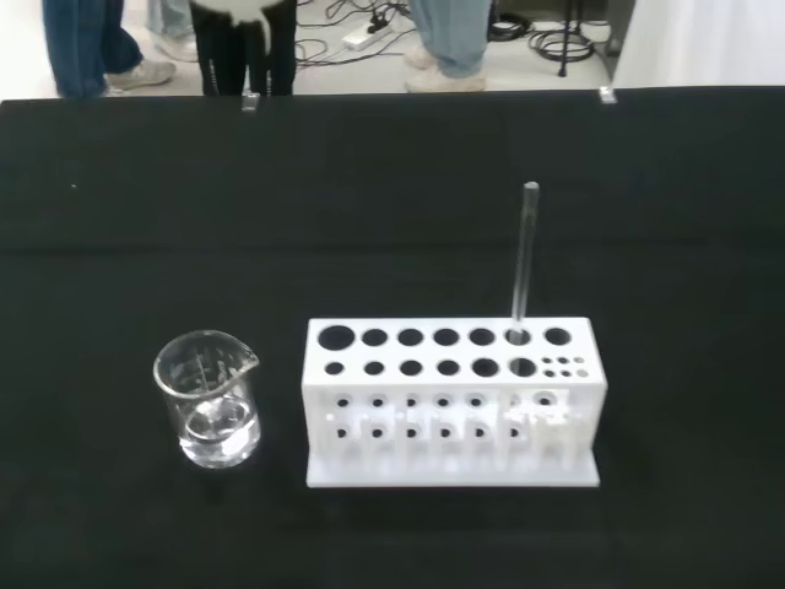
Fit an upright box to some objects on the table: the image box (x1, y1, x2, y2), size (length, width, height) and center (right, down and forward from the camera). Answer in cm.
- clear glass beaker: [153, 330, 261, 469]; [7.0, 6.7, 9.7]; [-14.3, 8.7, 59.9] cm

